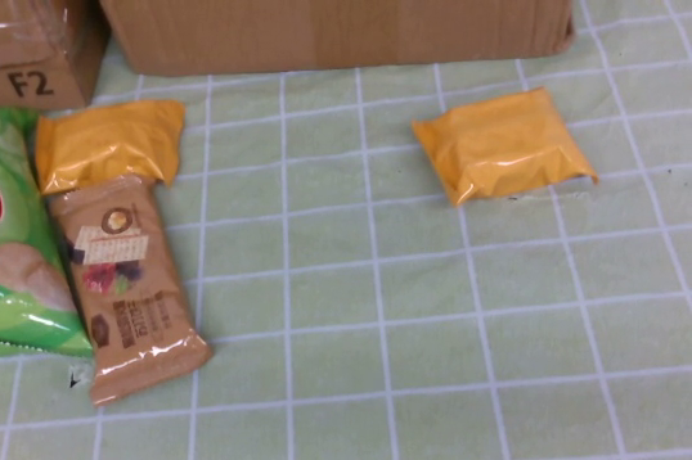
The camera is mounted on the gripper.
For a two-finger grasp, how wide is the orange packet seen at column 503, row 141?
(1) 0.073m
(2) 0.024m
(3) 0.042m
(1) 0.073m
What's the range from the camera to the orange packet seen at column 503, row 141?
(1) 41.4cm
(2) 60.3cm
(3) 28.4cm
(1) 41.4cm
